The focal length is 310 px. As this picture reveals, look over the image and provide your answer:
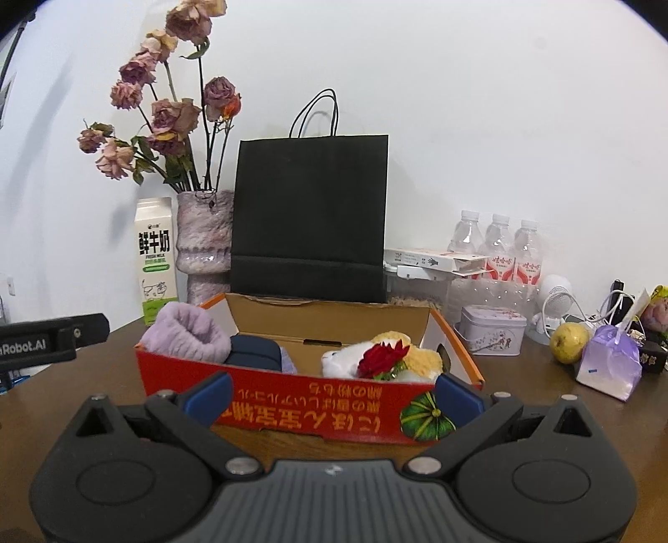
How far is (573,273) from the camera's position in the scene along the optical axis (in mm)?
515

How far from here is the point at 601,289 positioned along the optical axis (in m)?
0.508

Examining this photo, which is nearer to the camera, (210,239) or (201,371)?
(201,371)

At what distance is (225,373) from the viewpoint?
12.2cm

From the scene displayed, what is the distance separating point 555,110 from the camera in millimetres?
432

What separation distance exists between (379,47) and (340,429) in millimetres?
655

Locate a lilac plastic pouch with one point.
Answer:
(610, 368)

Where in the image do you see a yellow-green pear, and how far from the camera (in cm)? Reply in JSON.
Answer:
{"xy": [570, 343], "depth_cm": 37.9}

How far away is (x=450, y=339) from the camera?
33.8 centimetres

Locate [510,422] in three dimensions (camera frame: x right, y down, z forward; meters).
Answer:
(0.049, 0.034, 0.072)

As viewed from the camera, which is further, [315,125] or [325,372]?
[315,125]

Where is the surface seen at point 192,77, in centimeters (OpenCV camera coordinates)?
(-33.2, -51.7, 52.2)

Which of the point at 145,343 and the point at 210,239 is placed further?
the point at 210,239

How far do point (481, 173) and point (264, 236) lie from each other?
0.413 metres

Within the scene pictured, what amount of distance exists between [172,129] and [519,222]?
631 millimetres

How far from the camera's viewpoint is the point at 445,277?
0.451 m

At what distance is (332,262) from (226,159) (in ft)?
1.093

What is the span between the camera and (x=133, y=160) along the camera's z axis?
0.420 metres

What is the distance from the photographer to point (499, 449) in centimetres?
5.7

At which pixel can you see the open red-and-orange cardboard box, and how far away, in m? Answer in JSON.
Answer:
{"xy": [317, 412], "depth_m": 0.251}
